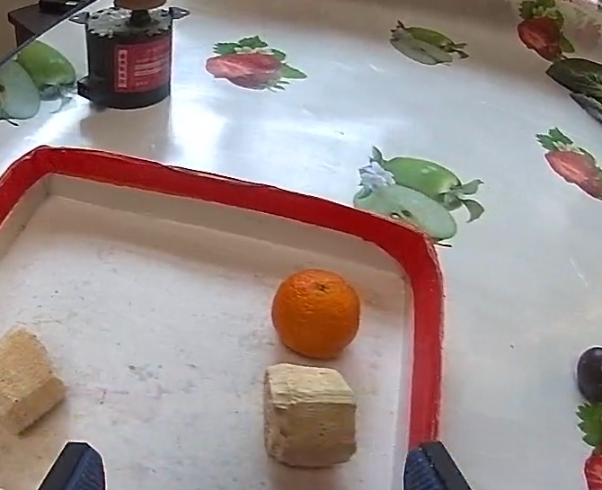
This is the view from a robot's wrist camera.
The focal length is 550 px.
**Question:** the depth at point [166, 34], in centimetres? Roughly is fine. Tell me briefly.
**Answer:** Point [166, 34] sits 33 cm from the camera.

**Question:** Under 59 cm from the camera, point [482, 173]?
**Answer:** yes

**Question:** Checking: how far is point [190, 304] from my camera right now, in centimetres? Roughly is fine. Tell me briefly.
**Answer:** The z-distance from the camera to point [190, 304] is 24 cm.

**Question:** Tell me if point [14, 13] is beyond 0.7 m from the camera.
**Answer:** yes

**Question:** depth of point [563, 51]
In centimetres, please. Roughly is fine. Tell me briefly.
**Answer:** Point [563, 51] sits 57 cm from the camera.

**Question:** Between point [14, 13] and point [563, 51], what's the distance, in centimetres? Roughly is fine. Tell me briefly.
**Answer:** The segment joining point [14, 13] and point [563, 51] has a length of 115 cm.

